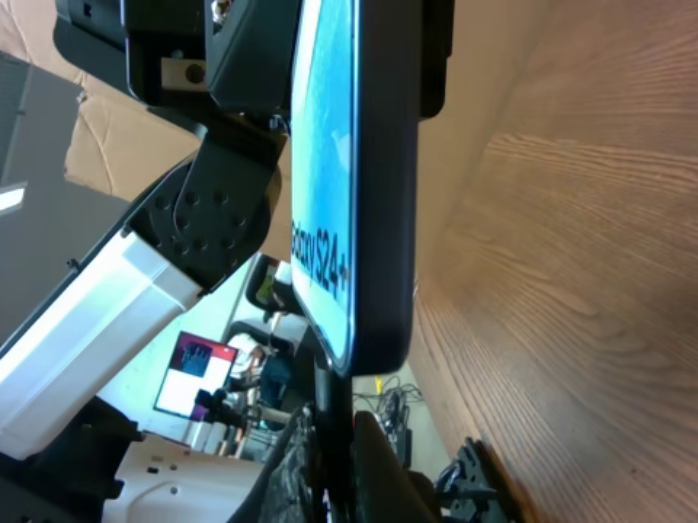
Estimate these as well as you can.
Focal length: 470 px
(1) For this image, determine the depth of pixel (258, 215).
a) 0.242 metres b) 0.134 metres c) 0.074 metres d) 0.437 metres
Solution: a) 0.242 metres
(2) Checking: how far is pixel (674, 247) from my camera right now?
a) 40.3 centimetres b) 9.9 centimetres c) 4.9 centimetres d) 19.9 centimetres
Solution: a) 40.3 centimetres
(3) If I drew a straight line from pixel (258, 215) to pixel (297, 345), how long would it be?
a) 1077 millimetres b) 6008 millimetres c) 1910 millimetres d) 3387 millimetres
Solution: d) 3387 millimetres
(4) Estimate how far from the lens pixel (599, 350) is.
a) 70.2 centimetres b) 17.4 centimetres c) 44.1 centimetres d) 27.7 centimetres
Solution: c) 44.1 centimetres
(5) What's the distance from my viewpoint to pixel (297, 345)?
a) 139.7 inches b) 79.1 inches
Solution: a) 139.7 inches
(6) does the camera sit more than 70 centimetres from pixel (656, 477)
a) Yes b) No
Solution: b) No
